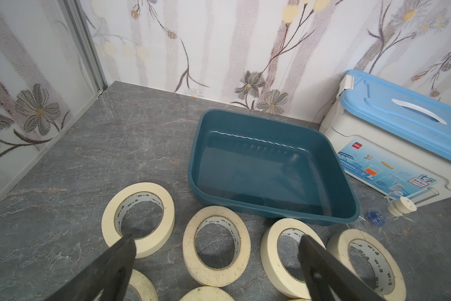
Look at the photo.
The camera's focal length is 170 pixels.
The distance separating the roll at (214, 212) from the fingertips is 0.227 m.
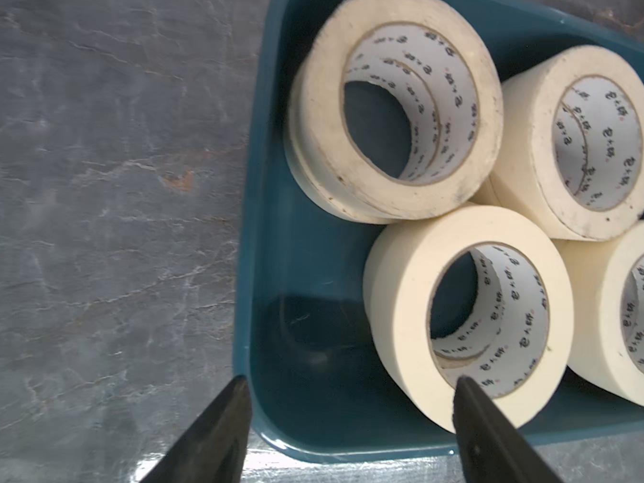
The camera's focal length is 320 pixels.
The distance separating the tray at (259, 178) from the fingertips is 0.095 m.
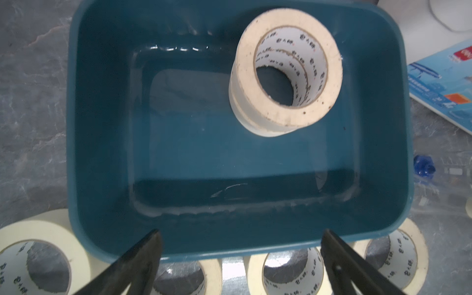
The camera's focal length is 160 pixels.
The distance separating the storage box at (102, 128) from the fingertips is 0.180 m.
